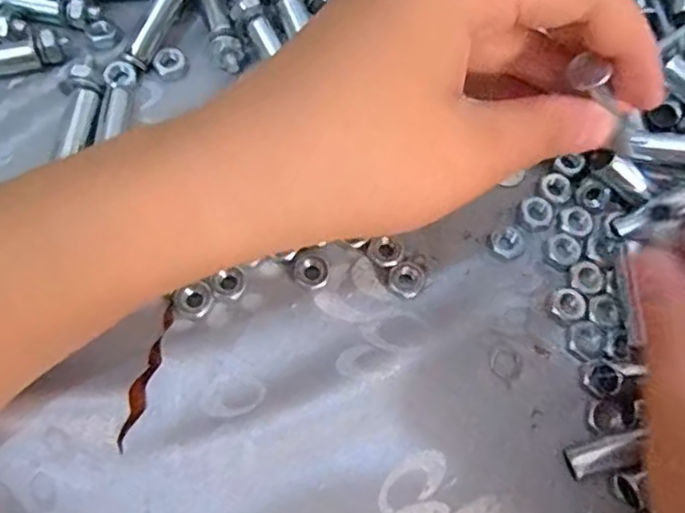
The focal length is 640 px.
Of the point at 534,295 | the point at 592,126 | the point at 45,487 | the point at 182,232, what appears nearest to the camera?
the point at 182,232

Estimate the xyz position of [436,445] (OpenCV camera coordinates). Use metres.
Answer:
(0.032, 0.065, 0.225)

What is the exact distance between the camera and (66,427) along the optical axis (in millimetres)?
215

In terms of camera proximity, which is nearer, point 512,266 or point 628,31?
point 628,31

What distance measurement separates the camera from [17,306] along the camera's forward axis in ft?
0.538

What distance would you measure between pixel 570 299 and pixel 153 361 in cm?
15.4

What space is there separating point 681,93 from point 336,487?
19.8 cm

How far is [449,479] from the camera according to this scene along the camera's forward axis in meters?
0.222

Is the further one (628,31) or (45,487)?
(45,487)

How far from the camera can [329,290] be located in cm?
24.0

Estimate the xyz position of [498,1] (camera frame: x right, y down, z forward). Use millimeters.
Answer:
(37, -60, 148)

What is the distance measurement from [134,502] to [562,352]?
0.159 metres

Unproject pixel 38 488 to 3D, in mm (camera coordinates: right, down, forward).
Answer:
(-100, 77, 212)

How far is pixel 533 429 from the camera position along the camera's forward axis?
23.1cm

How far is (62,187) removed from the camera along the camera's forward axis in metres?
0.162

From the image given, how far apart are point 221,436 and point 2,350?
0.079m

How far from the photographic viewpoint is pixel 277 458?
218 millimetres

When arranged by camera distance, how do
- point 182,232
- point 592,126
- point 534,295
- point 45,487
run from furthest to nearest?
point 534,295 → point 45,487 → point 592,126 → point 182,232

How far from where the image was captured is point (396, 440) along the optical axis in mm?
224

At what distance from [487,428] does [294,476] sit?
6.9 cm

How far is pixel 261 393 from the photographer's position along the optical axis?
0.225m

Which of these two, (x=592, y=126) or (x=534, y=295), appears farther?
(x=534, y=295)

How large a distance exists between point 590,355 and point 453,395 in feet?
0.177
